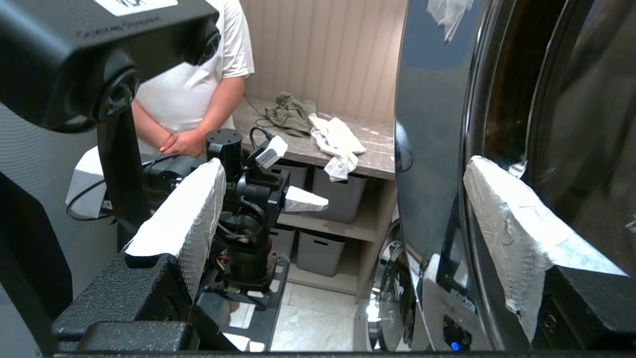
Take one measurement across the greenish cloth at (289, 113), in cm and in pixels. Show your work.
Real span ~ 15.5 cm
Edge pixels: (284, 130), (295, 98)
Span in the image = sqrt((295 - 284)**2 + (130 - 98)**2) = 34 px
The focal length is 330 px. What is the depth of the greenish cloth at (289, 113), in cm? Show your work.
Depth = focal length * real span / span in the image = 330 * 15.5 / 34 = 150.4 cm
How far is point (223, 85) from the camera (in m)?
1.10
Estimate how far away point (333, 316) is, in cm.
164.0
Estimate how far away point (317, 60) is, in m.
1.56
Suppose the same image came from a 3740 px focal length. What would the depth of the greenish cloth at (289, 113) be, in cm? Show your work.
Depth = focal length * real span / span in the image = 3740 * 15.5 / 34 = 1705.0 cm
